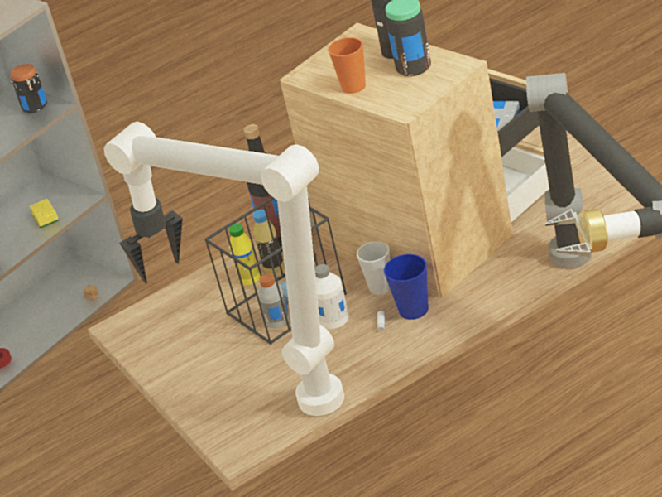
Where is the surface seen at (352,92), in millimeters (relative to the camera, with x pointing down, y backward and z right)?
(-306, -3341, 41)

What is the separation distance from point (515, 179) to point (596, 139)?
637 mm

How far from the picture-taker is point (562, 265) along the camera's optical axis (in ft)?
11.392

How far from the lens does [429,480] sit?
4232mm

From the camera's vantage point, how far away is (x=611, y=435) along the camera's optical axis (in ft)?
13.903

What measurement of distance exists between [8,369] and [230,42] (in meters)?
1.759

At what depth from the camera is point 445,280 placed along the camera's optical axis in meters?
3.469

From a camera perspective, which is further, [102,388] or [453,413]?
[102,388]

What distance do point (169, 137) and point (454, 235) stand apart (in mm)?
2425

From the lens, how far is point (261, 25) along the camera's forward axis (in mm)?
6196

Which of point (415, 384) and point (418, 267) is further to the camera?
point (415, 384)

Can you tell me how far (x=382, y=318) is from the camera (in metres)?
3.444

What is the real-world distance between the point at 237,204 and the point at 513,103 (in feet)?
6.099

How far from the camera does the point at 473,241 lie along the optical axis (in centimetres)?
350.1

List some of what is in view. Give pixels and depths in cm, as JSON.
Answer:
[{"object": "bottle", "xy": [272, 301], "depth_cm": 346.1}]

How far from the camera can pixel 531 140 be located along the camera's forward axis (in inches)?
151.95

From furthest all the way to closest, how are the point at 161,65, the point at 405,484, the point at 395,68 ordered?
the point at 161,65
the point at 405,484
the point at 395,68

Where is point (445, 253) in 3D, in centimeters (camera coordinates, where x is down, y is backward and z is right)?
(1.1, -344.1, 23.1)
